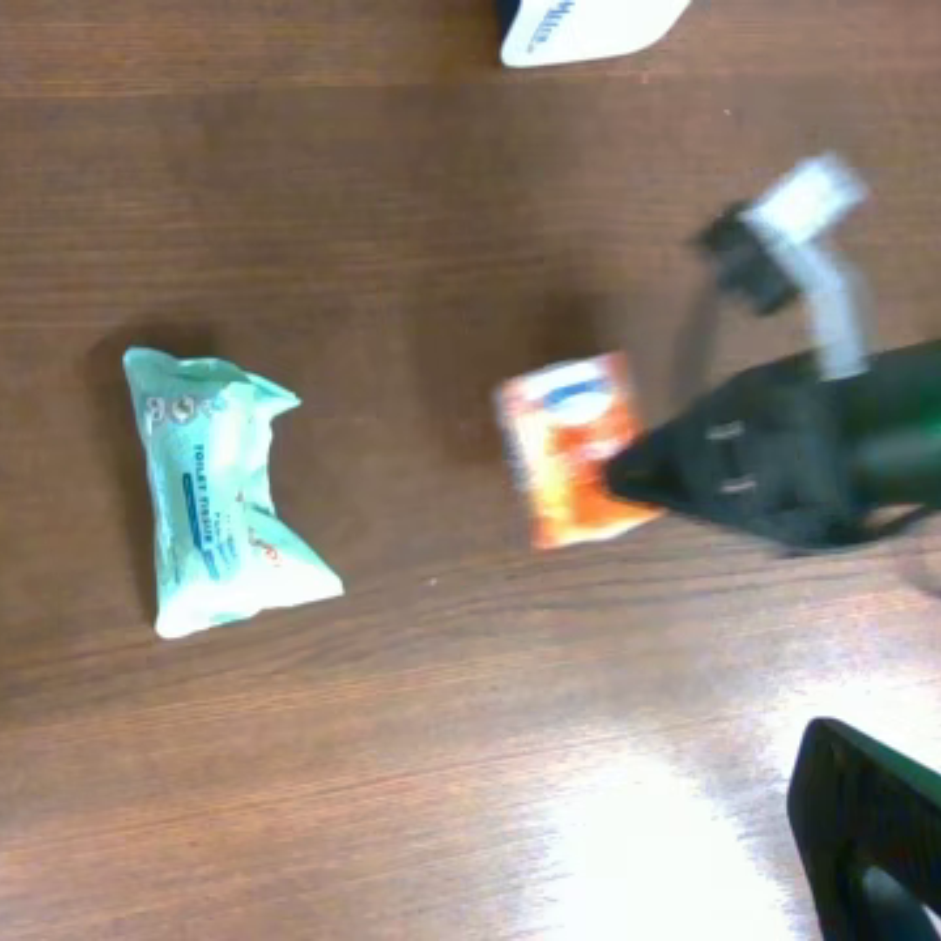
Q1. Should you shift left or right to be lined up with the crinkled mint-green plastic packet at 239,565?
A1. Left

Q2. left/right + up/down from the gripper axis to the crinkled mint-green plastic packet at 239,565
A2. Left: 5.8 centimetres; down: 11.9 centimetres

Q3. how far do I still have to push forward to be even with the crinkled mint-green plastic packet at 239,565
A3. Approx. 23.1 centimetres

